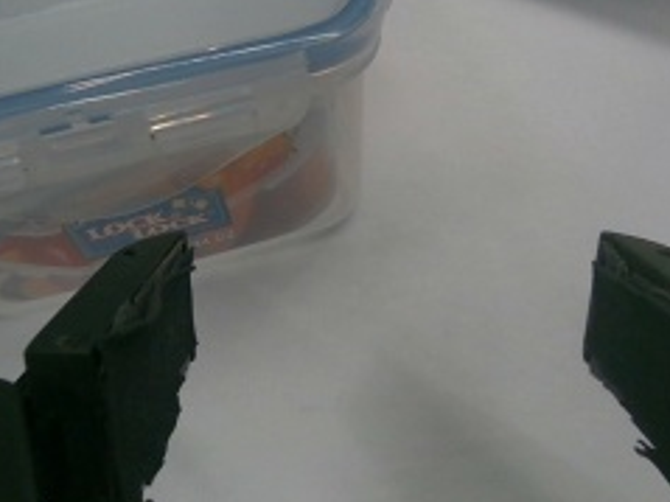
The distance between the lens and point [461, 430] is 0.145 m.
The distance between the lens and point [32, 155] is 0.116 m.
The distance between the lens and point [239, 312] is 0.164 m.
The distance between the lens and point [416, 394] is 0.150 m.
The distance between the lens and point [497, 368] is 0.153 m.
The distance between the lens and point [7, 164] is 0.116 m.
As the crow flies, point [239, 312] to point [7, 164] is 0.069 m.
